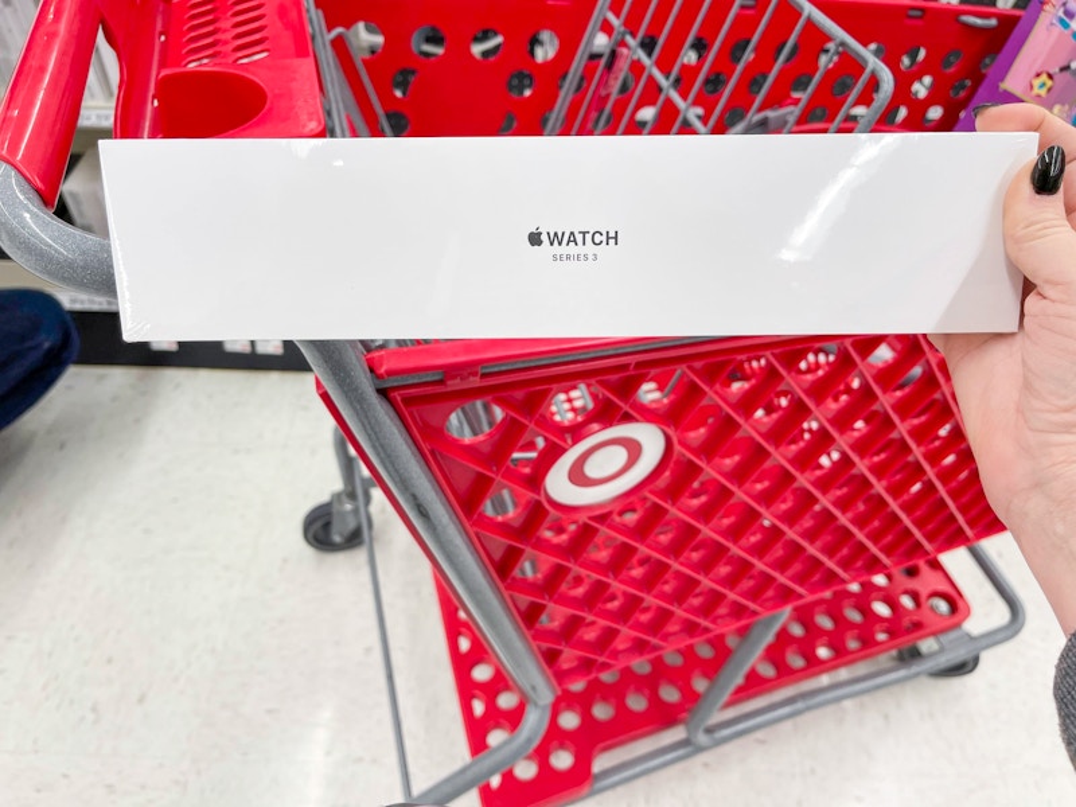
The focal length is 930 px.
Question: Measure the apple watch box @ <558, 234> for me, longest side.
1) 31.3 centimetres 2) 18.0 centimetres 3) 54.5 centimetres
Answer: 1)

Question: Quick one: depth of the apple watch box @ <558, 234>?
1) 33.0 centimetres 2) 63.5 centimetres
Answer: 1)

